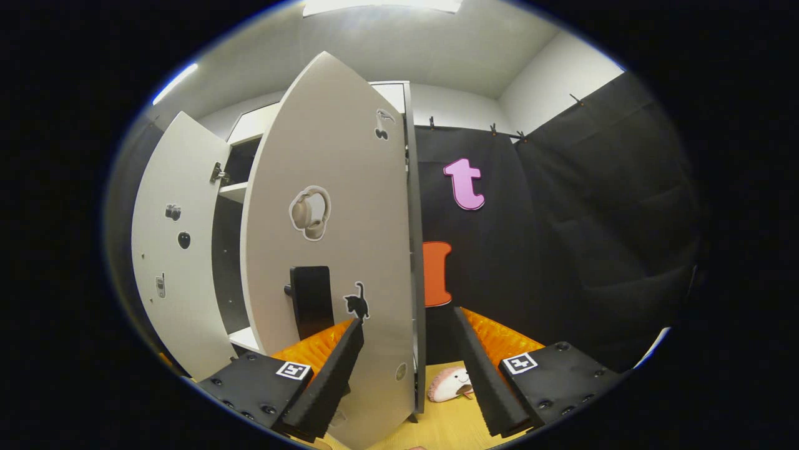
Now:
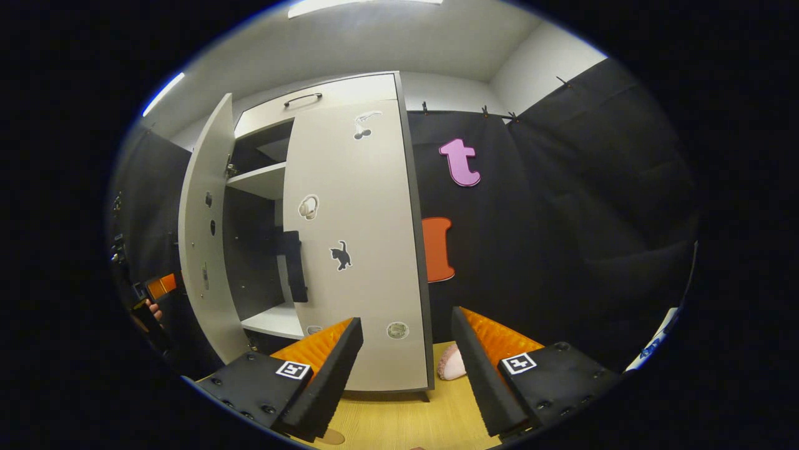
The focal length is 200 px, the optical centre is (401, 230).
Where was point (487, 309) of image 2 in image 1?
hidden
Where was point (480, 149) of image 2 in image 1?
[486, 170]
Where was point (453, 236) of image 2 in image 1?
[452, 261]
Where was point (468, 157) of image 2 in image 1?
[473, 179]
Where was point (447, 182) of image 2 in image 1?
[450, 205]
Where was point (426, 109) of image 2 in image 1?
[433, 124]
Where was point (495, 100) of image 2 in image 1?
[504, 118]
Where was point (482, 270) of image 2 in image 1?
[481, 297]
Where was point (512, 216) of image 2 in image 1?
[515, 242]
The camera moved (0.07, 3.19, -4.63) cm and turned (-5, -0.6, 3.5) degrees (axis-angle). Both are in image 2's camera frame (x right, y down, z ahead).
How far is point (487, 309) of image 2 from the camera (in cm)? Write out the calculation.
Same point in image 1: hidden, so can't triangulate
Estimated depth ≈ 84.6 cm
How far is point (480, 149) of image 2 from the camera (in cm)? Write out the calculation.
Same point in image 1: (486, 170)
Lens distortion: too large to triangulate
Estimated depth ≈ 86.1 cm
